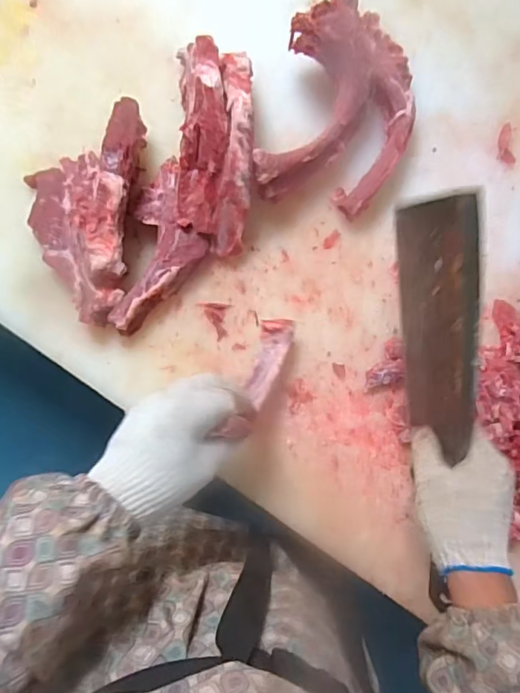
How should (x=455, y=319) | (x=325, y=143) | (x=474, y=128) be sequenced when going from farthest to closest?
1. (x=474, y=128)
2. (x=325, y=143)
3. (x=455, y=319)

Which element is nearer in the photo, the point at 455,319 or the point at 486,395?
the point at 455,319

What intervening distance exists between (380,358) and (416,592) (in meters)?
0.282

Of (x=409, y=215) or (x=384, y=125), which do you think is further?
(x=384, y=125)

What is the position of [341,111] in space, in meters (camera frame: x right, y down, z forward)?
(0.091, -0.259, 0.557)

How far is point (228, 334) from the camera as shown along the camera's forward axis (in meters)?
0.592

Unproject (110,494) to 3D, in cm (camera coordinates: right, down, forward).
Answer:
(-11.1, 11.0, 37.7)

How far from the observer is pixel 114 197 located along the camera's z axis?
507 millimetres

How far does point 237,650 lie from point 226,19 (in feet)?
2.141

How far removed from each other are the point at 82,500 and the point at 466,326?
0.319 meters

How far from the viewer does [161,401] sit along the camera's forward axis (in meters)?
0.408

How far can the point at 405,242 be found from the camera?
473 mm

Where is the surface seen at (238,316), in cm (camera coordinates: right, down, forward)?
(-2.4, -3.5, 59.3)

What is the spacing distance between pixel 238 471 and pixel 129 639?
0.209m

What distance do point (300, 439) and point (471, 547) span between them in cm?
24.1

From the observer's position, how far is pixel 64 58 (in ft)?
1.902

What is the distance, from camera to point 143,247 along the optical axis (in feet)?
1.897

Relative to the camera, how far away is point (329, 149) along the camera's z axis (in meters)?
0.572

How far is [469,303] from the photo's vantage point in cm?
38.3

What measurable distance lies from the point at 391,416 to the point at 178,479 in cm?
30.4

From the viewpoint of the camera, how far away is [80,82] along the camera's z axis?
58.4 centimetres

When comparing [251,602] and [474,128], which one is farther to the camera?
[474,128]

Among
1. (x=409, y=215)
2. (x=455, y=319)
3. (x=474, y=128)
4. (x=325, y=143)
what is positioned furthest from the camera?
(x=474, y=128)
